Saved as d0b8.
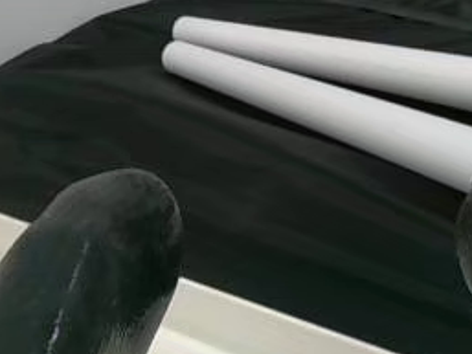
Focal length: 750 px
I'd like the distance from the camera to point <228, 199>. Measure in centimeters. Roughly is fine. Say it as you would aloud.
Thirty-seven centimetres
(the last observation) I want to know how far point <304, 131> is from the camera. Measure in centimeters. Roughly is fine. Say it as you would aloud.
Forty-three centimetres
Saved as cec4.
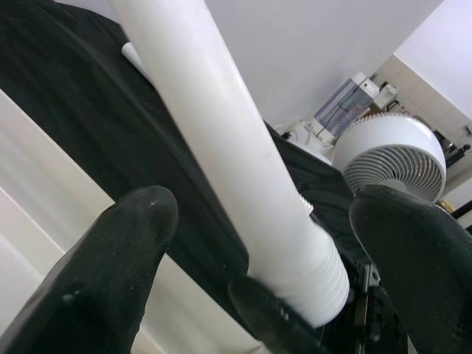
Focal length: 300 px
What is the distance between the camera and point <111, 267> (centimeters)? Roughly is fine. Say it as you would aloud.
Six centimetres
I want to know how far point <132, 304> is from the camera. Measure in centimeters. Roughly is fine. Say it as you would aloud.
Seven centimetres
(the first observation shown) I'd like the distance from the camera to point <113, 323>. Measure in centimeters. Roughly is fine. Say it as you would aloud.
Seven centimetres
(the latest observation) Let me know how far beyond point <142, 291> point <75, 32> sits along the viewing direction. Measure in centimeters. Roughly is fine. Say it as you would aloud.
Thirty-two centimetres
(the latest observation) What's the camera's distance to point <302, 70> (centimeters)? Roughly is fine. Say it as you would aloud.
Eighty-seven centimetres
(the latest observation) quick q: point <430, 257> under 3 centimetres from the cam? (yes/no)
No
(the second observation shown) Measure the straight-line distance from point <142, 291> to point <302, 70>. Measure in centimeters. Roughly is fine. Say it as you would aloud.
Eighty-nine centimetres
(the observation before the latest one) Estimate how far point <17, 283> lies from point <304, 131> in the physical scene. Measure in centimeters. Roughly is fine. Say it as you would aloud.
Thirty-six centimetres
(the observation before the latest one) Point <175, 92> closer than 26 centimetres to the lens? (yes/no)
No
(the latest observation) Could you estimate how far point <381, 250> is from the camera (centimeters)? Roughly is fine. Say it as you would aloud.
Nine centimetres
